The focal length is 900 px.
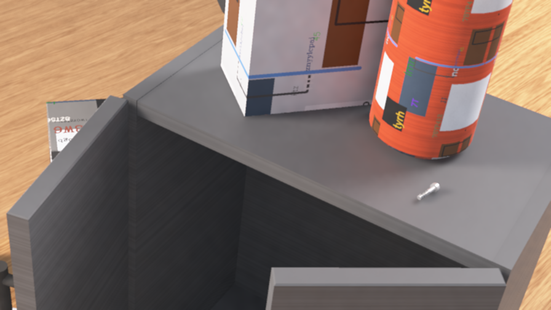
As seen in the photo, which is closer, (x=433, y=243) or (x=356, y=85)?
(x=433, y=243)

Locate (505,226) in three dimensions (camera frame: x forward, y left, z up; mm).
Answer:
(544, -139, -43)

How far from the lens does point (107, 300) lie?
0.681 m

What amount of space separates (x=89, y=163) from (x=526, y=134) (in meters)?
0.297

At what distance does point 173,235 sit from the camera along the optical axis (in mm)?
744

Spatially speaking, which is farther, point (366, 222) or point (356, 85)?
point (366, 222)

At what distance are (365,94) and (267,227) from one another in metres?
0.260

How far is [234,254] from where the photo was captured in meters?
0.885

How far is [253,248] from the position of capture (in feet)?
2.871

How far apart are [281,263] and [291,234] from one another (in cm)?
4.2

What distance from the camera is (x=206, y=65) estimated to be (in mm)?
652

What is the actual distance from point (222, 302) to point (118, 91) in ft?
6.596

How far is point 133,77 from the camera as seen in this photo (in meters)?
2.894

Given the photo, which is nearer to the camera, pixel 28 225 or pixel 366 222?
pixel 28 225

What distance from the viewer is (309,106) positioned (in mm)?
617

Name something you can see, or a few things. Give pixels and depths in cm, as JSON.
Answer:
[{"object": "bolt", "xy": [432, 189], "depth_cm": 55.9}]

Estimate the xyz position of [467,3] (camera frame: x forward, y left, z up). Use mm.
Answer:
(513, -109, 86)

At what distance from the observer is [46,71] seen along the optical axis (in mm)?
2875
